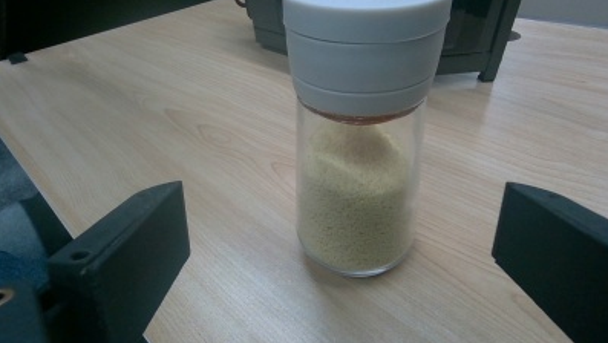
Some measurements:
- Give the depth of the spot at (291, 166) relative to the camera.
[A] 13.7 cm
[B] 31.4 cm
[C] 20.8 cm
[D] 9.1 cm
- [B] 31.4 cm
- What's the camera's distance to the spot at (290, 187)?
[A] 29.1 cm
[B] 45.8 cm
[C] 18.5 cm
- [A] 29.1 cm
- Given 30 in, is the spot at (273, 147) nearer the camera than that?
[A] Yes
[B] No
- [A] Yes
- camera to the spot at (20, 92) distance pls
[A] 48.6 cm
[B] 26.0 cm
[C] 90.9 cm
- [A] 48.6 cm
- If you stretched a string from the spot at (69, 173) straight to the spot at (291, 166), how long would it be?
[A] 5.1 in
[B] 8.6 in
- [B] 8.6 in
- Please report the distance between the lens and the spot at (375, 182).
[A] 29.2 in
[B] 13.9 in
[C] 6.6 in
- [C] 6.6 in
